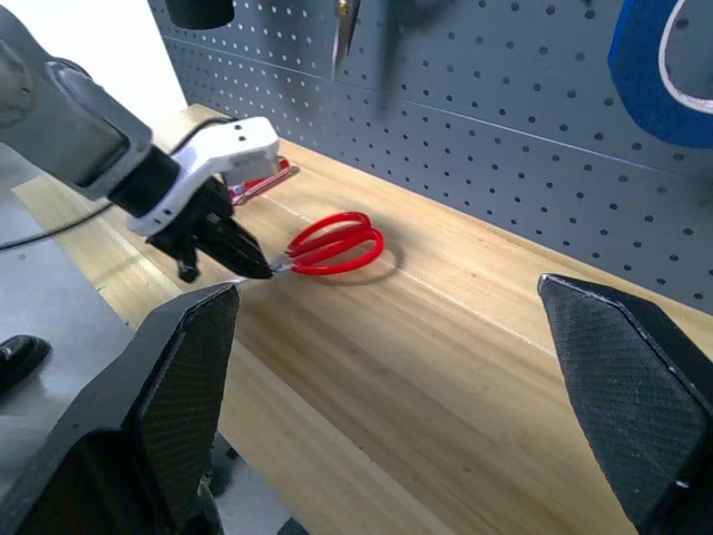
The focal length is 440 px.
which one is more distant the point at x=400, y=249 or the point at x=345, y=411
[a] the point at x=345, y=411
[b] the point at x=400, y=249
b
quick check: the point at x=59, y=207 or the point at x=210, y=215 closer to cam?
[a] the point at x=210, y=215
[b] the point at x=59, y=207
a
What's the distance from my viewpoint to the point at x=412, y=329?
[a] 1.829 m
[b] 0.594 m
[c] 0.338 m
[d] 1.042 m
c
